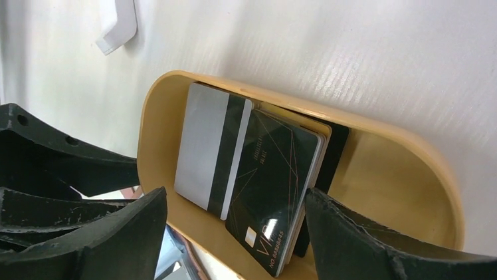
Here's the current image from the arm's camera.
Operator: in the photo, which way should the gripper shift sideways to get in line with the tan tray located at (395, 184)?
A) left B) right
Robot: B) right
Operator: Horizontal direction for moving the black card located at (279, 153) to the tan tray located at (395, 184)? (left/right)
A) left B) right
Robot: B) right
